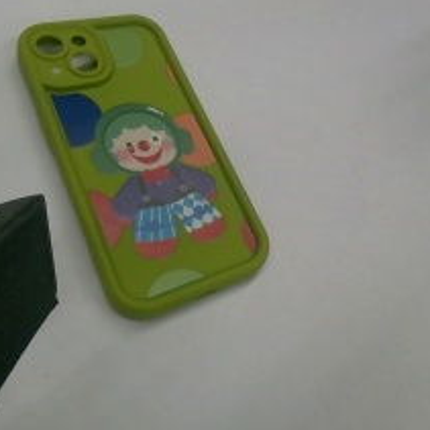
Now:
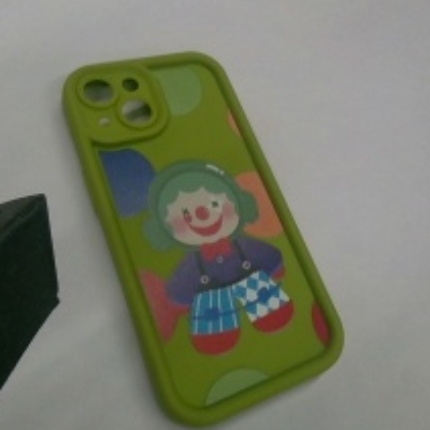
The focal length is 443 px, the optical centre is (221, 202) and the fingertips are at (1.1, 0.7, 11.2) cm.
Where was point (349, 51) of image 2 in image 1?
[278, 20]
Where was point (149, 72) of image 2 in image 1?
[95, 31]
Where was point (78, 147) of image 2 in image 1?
[33, 92]
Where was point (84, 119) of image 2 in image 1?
[37, 67]
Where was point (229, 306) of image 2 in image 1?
[168, 220]
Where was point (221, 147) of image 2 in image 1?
[160, 93]
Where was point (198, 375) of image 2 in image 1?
[141, 274]
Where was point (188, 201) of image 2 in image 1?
[131, 136]
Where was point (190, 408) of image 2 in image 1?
[135, 299]
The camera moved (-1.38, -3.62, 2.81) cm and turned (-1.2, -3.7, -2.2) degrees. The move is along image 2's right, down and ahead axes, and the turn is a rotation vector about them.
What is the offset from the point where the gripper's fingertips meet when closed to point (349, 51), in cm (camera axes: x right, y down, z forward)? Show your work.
Match in image 1: (278, 20)
Lens distortion: small
Without the rotation = (278, 20) rotated by (1.2, 3.7, 2.2) degrees = (315, 10)
Shift in y = 10 − 51 = -41 px
Pixels from centre = 10 − 202 = -192 px
Depth = (focal length × move down − pixels from centre × move ahead) / shift = (443 × (-3.62) − (-192) × 2.81) / (-41) = (-1603.66 − (-539.52)) / (-41) = -1064.14 / (-41) = 26.0 cm
Right of the camera = (x − centre x) × depth / focal length = (349 − 221) × 26.0 / 443 = 7.5 cm
Down from the camera = (y − centre y) × depth / focal length = (51 − 202) × 26.0 / 443 = -8.9 cm
From the fingertips = (right, down, depth) − fingertips = (7.5, -8.9, 26.0) − (1.1, 0.7, 11.2) = (6.4, -9.6, 14.8) cm
Between the fingers? no
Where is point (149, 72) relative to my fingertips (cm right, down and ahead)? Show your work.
Match in image 1: (95, 31)
Lens distortion: small
Without the rotation = (95, 31) rotated by (1.2, 3.7, 2.2) degrees = (131, 19)
Shift in y = 19 − 72 = -53 px
Pixels from centre = 19 − 202 = -183 px
Depth = (focal length × move down − pixels from centre × move ahead) / shift = (443 × (-3.62) − (-183) × 2.81) / (-53) = (-1603.66 − (-514.23)) / (-53) = -1089.43 / (-53) = 20.6 cm
Right of the camera = (x − centre x) × depth / focal length = (149 − 221) × 20.6 / 443 = -3.3 cm
Down from the camera = (y − centre y) × depth / focal length = (72 − 202) × 20.6 / 443 = -6.0 cm
From the fingertips = (right, down, depth) − fingertips = (-3.3, -6.0, 20.6) − (1.1, 0.7, 11.2) = (-4.4, -6.7, 9.4) cm
Between the fingers? no
